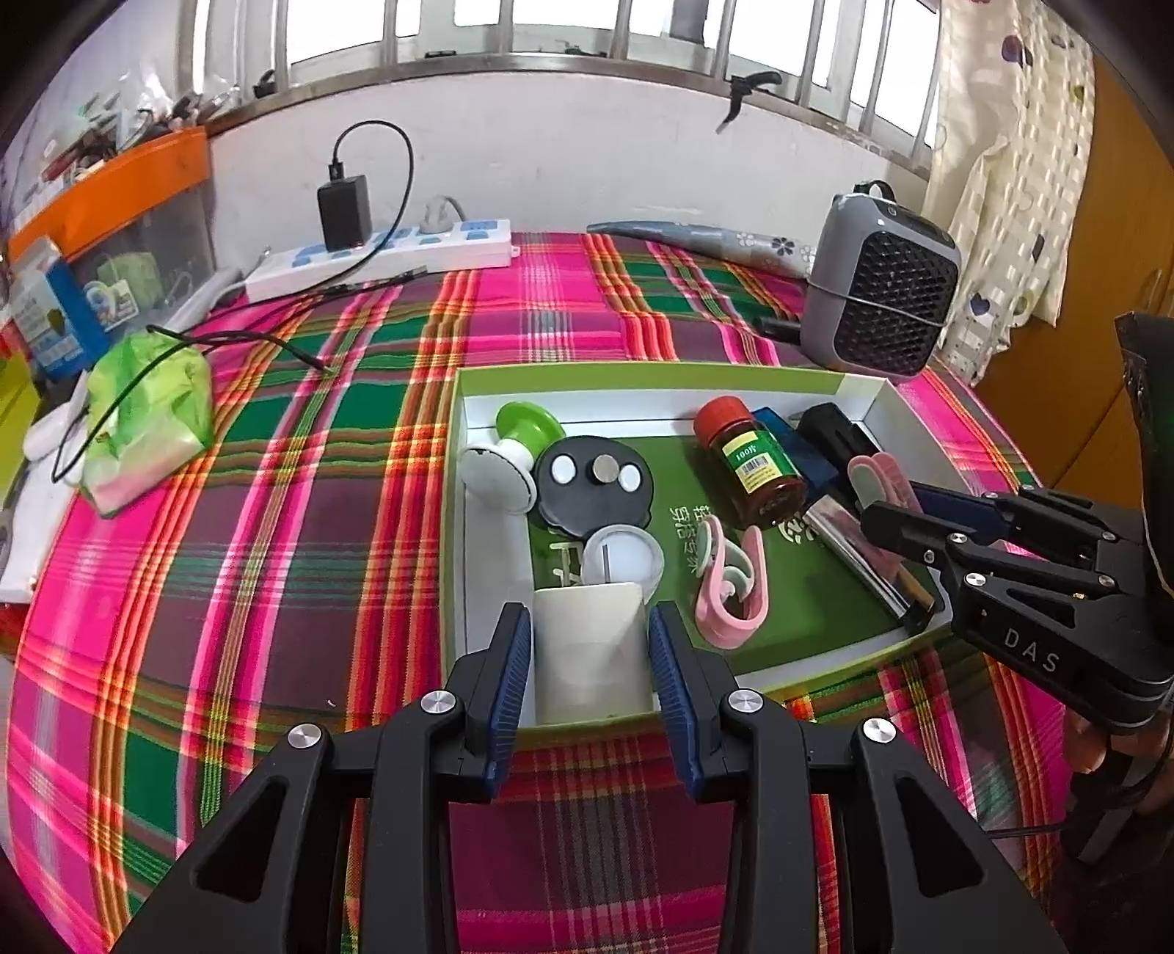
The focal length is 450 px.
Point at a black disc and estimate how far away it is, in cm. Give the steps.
Pixel: (595, 485)
Edge pixels: (538, 492), (653, 482)
Apparent size = sqrt((653 - 538)^2 + (492 - 482)^2) = 115 px
Real size: about 4.4 cm
Depth = focal length * real size / apparent size = 450 * 4.4 / 115 = 17.2 cm
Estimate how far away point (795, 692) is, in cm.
12.0
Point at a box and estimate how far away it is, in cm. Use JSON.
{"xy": [661, 379], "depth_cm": 20.1}
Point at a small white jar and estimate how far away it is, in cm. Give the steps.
Pixel: (624, 555)
Edge pixels: (584, 547), (662, 572)
Apparent size = sqrt((662 - 584)^2 + (572 - 547)^2) = 82 px
Real size: about 2.6 cm
Depth = focal length * real size / apparent size = 450 * 2.6 / 82 = 14.3 cm
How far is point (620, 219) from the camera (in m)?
0.520
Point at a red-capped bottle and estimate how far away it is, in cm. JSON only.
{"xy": [749, 467], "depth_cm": 16.7}
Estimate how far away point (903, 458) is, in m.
0.212
